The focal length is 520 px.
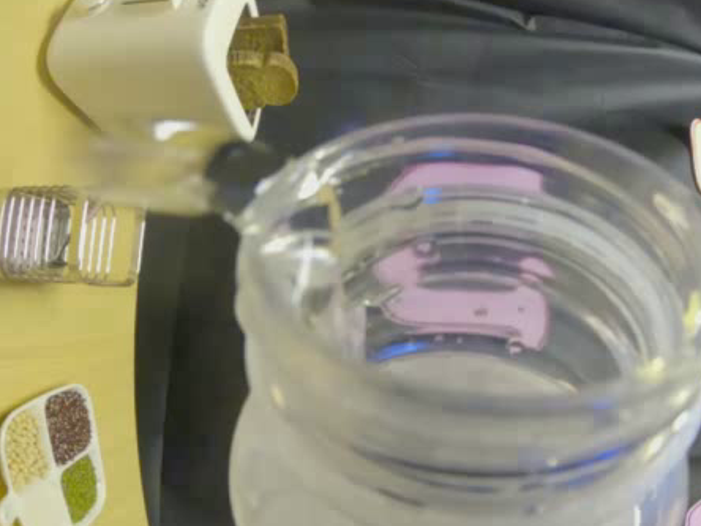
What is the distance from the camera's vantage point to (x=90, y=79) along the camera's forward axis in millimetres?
378

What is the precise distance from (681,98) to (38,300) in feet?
3.75

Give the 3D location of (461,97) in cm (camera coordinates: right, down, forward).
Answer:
(18.1, -33.6, 85.0)

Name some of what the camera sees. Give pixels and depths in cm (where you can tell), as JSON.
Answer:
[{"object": "white sectioned dish", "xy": [51, 471], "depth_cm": 36.1}, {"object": "white toaster", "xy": [157, 52], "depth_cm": 35.9}, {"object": "small ribbed clear glass cup", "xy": [62, 236]}]

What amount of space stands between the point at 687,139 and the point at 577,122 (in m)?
0.26

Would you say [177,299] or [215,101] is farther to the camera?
[177,299]

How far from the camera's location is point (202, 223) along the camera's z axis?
777mm

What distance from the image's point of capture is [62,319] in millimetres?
439

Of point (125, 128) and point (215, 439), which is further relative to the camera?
point (215, 439)

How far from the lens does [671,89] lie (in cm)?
86.8

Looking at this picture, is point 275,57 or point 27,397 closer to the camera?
point 27,397

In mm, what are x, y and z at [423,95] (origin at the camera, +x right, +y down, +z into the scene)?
(114, -333, 846)

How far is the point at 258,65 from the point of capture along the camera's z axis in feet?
1.48

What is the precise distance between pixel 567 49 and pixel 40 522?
3.685ft

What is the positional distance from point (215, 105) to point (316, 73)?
47.1cm

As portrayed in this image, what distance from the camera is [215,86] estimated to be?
0.40 meters

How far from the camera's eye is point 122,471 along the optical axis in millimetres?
516

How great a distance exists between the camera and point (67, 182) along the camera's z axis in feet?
1.44
